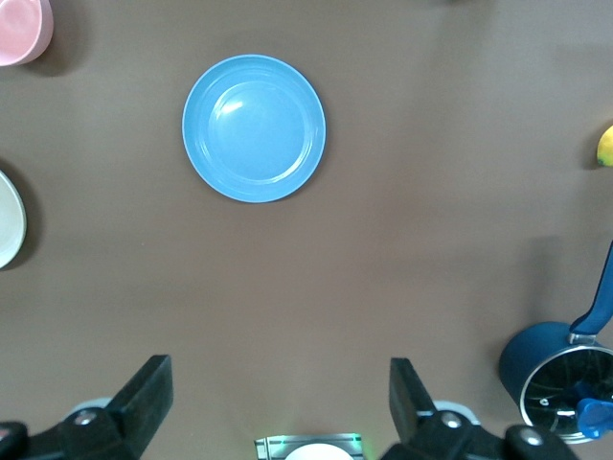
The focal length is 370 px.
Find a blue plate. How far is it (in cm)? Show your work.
Location: (254, 120)
Edge pixels: (254, 55), (254, 201)
Size in the image = 201 - 55 = 146 px
True size ≈ 19.9 cm
Distance = focal length × true size / size in the image = 370 × 19.9 / 146 = 50.4 cm
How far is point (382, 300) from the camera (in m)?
0.596
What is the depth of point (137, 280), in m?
0.596
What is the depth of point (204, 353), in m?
0.628
